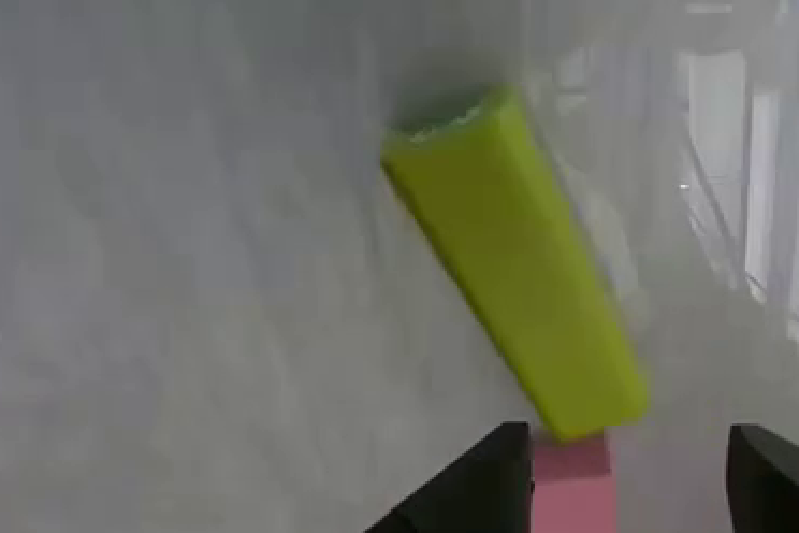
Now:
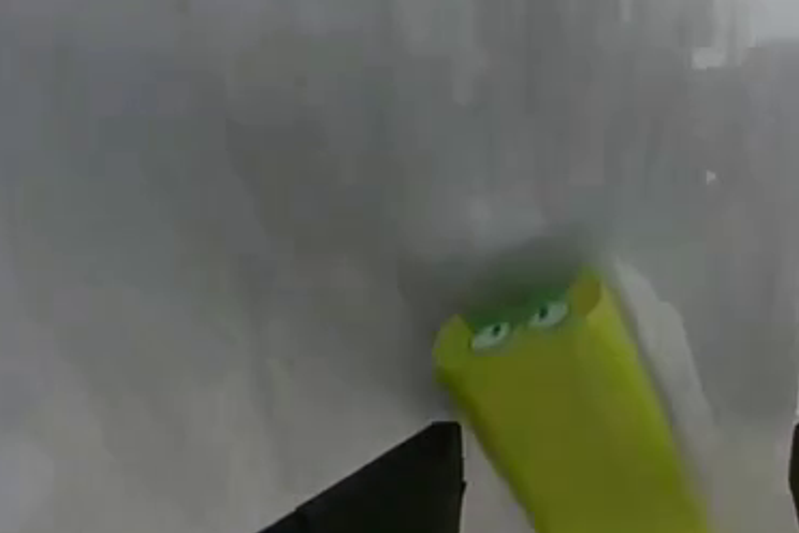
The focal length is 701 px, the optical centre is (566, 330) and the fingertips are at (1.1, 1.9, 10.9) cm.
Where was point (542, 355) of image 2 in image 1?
[459, 151]
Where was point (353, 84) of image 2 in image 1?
out of view
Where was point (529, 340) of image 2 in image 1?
[448, 136]
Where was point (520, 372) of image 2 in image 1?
[444, 167]
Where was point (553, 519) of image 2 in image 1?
[479, 288]
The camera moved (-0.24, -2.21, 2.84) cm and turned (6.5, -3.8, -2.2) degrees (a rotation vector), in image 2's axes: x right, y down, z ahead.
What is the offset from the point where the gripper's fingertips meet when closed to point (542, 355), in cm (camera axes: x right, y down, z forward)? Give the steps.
Same point in image 1: (459, 151)
Lens distortion: small
Without the rotation = (459, 151) rotated by (-6.5, 3.8, 2.2) degrees = (513, 232)
Parallax in y = 232 - 355 = -123 px
Pixels from centre = 232 - 330 = -98 px
Depth = (focal length · move down - pixels from centre · move ahead) / parallax = (701 · (-2.21) - (-98) · 2.84) / (-123) = (-1549.21 - (-278.32)) / (-123) = -1270.89 / (-123) = 10.3 cm
Right of the camera = (x - centre x) · depth / focal length = (542 - 566) · 10.3 / 701 = -0.4 cm
Down from the camera = (y - centre y) · depth / focal length = (355 - 330) · 10.3 / 701 = 0.4 cm
Offset = (right, down, depth) - fingertips = (-0.4, 0.4, 10.3) - (1.1, 1.9, 10.9) = (-1.5, -1.5, -0.6) cm
Would the fingertips close on that exact spot? maybe
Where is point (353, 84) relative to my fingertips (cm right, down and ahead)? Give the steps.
Same point in image 1: out of view, so can't triangulate
Depth by eye ≈ 9.1 cm
Right of the camera = (x - centre x) · depth / focal length = (353 - 566) · 9.1 / 701 = -2.8 cm
Down from the camera = (y - centre y) · depth / focal length = (84 - 330) · 9.1 / 701 = -3.2 cm
Offset = (right, down, depth) - fingertips = (-2.8, -3.2, 9.1) - (1.1, 1.9, 10.9) = (-3.9, -5.1, -1.8) cm
Would the fingertips close on that exact spot? no
